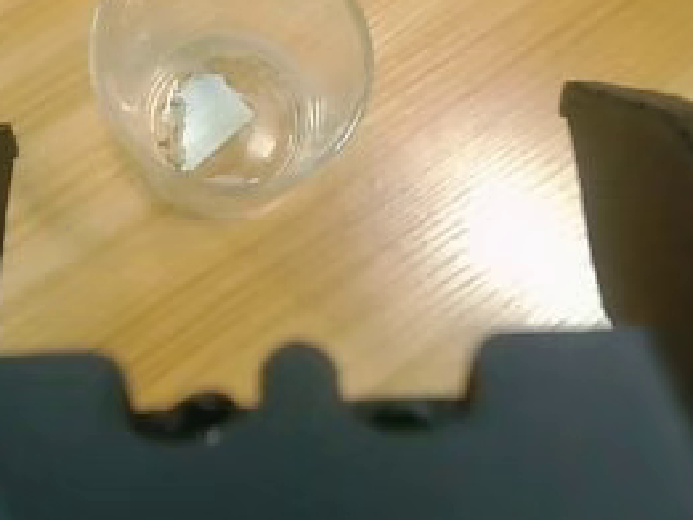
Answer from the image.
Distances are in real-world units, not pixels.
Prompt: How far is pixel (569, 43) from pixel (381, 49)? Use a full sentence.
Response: Pixel (569, 43) and pixel (381, 49) sit about 2.9 inches from each other.

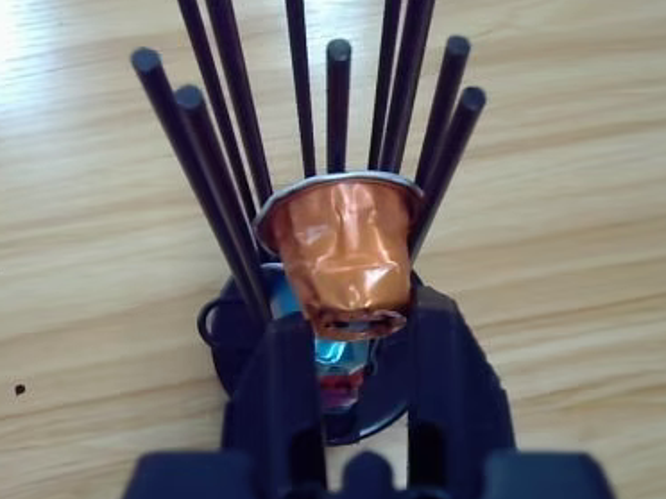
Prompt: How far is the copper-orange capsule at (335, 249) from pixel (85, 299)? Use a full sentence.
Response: The copper-orange capsule at (335, 249) and pixel (85, 299) sit about 8.3 inches from each other.

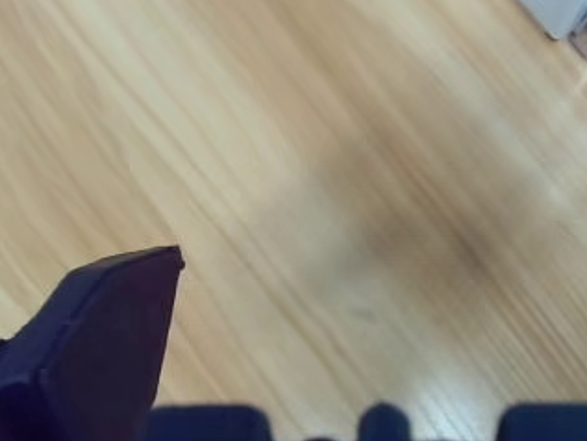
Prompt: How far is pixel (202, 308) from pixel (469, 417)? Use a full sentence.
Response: Pixel (202, 308) and pixel (469, 417) sit about 5.1 inches from each other.

